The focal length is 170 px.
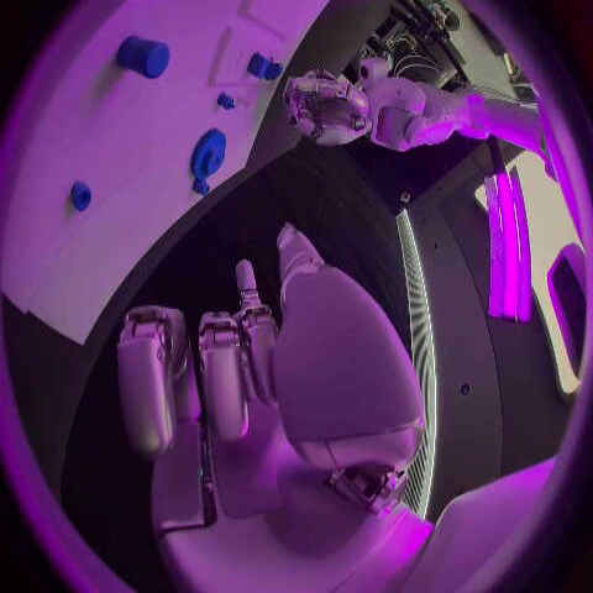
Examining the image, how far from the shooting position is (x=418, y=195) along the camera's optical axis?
2012 millimetres

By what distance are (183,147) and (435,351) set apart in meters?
1.763

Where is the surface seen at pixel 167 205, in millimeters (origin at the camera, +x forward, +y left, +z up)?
(174, 169, 98)

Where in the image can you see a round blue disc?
(208,153)

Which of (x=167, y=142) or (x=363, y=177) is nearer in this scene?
(x=167, y=142)

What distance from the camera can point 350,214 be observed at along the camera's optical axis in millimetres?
1431

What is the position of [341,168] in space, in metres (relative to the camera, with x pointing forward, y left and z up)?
(1.724, -0.595, 1.233)

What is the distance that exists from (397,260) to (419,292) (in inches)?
16.35

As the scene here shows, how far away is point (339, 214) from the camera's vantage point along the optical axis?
131.8 centimetres

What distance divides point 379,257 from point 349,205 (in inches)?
20.04

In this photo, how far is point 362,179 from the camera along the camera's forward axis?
1.997 metres

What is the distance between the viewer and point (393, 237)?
1.899 m

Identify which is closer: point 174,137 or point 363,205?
point 174,137

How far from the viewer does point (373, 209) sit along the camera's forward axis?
1.826m

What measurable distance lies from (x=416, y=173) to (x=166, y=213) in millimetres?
3038

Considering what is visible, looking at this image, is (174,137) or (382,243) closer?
(174,137)

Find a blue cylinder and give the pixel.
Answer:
[142, 56]

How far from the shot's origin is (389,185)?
2.139 meters

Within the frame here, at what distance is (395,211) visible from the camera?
230.1 cm
